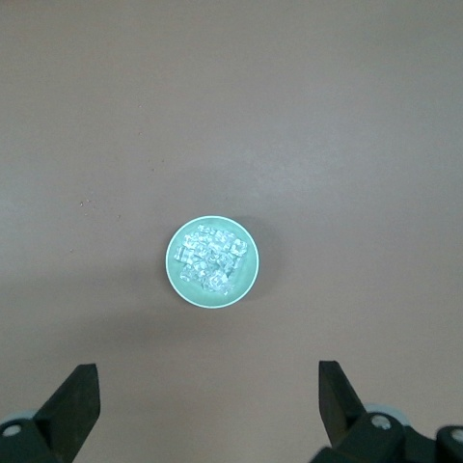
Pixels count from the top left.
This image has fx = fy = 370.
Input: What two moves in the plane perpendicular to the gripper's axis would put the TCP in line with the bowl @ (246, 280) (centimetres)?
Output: 3.3 cm right; 5.6 cm down
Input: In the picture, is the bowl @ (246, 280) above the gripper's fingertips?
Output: Yes
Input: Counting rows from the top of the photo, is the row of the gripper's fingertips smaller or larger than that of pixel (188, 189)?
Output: Larger
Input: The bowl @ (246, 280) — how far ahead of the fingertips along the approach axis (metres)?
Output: Around 0.389 m
